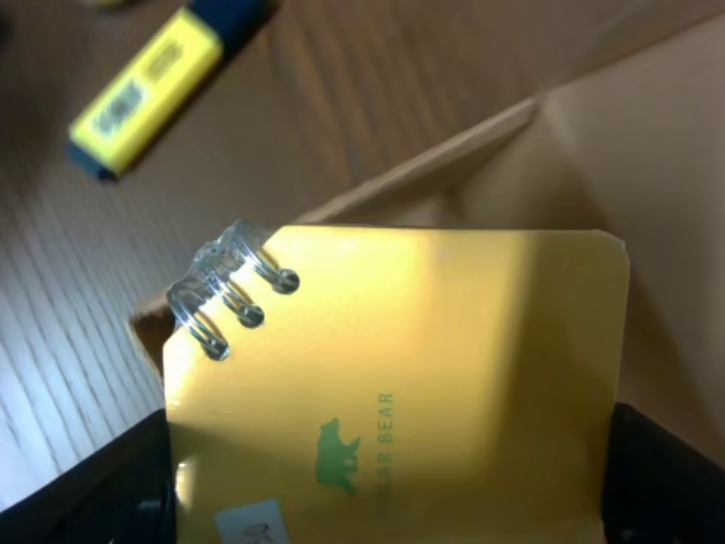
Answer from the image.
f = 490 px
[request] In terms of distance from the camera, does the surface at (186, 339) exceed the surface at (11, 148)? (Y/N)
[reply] N
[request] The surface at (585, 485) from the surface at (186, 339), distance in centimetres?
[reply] Around 7.1 cm
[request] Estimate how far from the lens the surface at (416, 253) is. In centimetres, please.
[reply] Around 7.8 cm
